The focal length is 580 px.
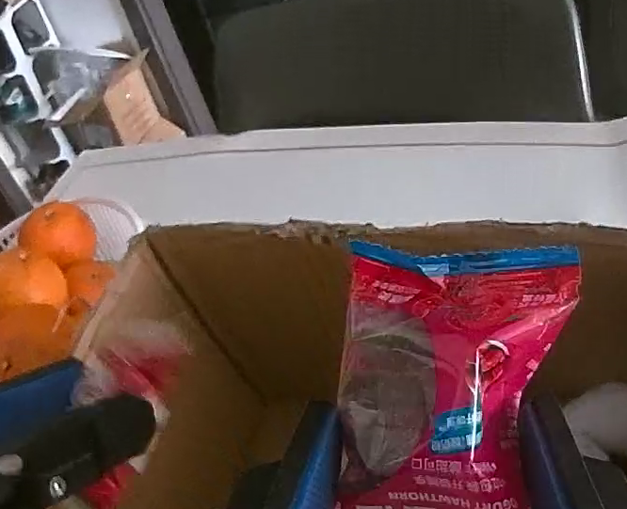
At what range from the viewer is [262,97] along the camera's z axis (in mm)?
582

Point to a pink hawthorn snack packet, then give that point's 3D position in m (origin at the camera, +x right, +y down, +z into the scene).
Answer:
[453, 398], at (0.025, 0.026, 0.100)

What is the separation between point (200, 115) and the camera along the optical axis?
180.0 centimetres

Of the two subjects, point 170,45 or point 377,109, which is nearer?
point 377,109

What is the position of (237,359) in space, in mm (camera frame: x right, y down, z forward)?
(-43, 58, 318)

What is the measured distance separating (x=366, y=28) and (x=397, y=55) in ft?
0.130

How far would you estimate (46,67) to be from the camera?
1.562m

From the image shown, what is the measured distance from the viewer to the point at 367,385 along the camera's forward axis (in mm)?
113

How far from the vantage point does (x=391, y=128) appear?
0.527 m

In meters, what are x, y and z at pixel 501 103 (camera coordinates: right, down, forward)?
(0.163, -0.136, 0.483)

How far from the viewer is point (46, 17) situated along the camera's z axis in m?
1.600

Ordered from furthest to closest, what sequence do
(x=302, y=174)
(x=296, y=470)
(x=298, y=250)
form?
(x=302, y=174) > (x=298, y=250) > (x=296, y=470)

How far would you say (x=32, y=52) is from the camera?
5.067 ft

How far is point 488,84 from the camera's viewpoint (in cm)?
48.1

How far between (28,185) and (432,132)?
1.817 meters

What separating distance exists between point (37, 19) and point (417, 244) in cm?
178.5

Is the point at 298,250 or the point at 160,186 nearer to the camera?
the point at 298,250

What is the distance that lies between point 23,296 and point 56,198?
0.354 meters
